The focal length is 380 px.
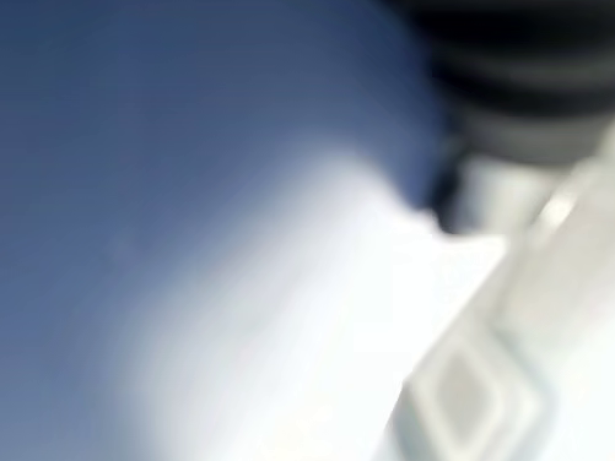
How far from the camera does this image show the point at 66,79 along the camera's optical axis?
0.068m

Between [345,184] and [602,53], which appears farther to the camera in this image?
[345,184]

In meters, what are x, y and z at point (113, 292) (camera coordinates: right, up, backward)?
(-0.043, -0.014, -0.083)

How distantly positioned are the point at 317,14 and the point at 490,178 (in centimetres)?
5.9

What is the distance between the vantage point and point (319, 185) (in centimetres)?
9.1

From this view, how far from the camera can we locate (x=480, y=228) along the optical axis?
10.7 cm

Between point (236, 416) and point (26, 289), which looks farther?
point (236, 416)

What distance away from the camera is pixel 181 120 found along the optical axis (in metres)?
0.076

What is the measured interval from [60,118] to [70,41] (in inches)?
0.54

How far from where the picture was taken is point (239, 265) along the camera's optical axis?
91 mm

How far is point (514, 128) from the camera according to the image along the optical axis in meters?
0.089

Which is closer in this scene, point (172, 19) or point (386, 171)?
point (172, 19)

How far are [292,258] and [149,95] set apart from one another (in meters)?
0.048

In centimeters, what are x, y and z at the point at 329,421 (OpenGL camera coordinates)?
(0.7, -6.1, -12.2)

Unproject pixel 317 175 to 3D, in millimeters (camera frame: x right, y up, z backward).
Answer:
(2, 13, -90)

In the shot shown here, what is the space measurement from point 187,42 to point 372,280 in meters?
0.073

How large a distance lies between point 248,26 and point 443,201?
0.065m

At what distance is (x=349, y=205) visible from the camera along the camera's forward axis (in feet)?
0.314

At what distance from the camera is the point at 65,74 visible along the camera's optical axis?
67 mm

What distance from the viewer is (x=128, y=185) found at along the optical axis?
0.252 feet
